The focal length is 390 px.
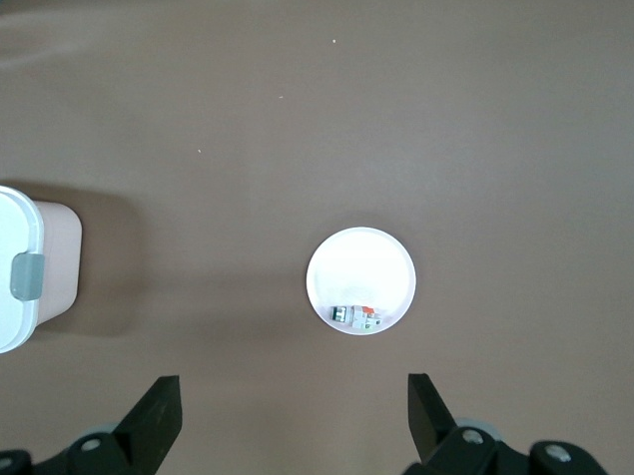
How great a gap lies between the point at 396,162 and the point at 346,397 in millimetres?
424

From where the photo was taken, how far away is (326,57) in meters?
0.65

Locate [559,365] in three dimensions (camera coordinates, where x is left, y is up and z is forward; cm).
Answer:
(-42.8, -22.6, 67.0)

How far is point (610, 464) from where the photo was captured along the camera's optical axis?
0.68 metres

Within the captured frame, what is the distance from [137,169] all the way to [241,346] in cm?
36.2

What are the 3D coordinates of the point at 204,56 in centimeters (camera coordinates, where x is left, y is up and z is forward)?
(19.3, 31.0, 66.0)

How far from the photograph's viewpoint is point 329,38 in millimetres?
651

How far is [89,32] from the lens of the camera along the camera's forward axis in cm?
66.5

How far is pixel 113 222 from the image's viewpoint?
68.2 cm

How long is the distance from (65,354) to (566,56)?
1019 millimetres

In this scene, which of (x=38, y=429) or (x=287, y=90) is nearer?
(x=287, y=90)

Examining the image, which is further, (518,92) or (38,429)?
(38,429)

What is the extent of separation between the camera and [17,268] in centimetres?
53.3

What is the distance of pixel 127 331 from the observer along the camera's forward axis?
2.272 ft

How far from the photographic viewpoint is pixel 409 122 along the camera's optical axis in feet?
2.15

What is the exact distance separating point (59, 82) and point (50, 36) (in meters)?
0.08

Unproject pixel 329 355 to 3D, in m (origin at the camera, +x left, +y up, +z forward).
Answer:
(-0.023, -0.210, 0.683)

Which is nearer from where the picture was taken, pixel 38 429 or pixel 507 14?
pixel 507 14

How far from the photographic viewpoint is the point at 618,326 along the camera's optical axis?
662 millimetres

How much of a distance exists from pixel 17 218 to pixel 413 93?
62.7cm

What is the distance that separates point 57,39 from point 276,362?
0.68 m
